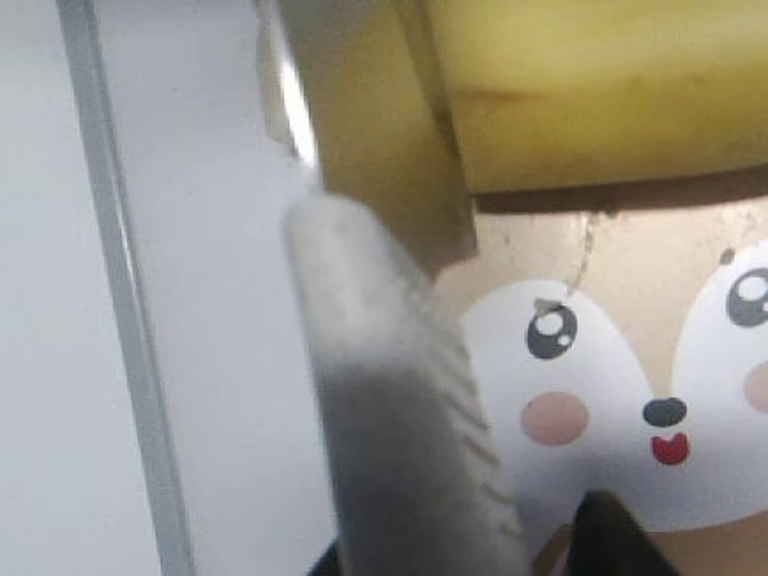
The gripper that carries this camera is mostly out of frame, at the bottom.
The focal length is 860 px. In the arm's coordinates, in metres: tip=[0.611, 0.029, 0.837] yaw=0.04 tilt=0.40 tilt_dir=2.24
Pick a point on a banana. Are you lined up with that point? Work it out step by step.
Banana: at (572, 92)
Where the gripper would land: (491, 572)
Gap right in the picture ~ 0.008 m
Gap up in the picture ~ 0.070 m
Picture right, in the arm's axes = (cos(yaw), sin(yaw)) = (cos(0.04), sin(0.04)) = (0.999, 0.040)
Picture up, in the arm's axes = (-sin(yaw), cos(yaw)) = (-0.040, 0.999)
Move = gap right * picture right + gap up * picture up = 0.008 * (0.999, 0.040) + 0.070 * (-0.040, 0.999) = (0.005, 0.070) m
Goal = tip + move = (0.611, 0.029) + (0.005, 0.070) = (0.616, 0.099) m
Distance to move = sqrt(0.005**2 + 0.070**2) = 0.070 m
Lined up (within 0.02 m)? 0.070 >= 0.02, so no
